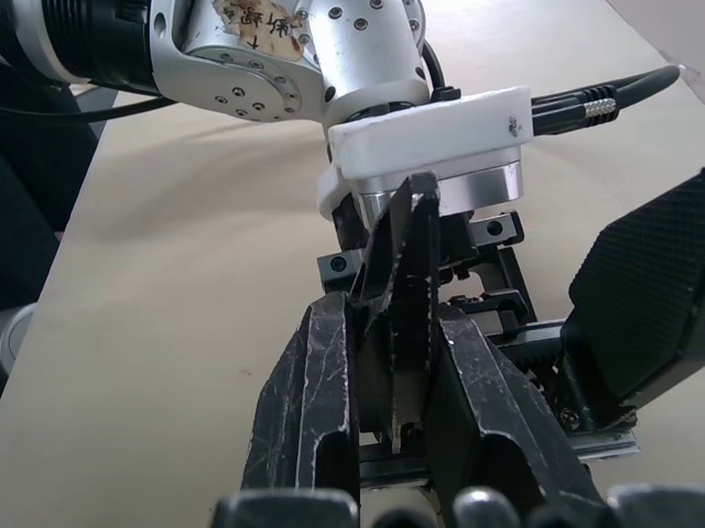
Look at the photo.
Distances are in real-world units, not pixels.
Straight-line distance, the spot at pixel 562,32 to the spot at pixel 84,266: 34 centimetres.
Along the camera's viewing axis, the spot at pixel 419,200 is 6 centimetres out.
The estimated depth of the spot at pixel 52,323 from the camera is 21 centimetres.
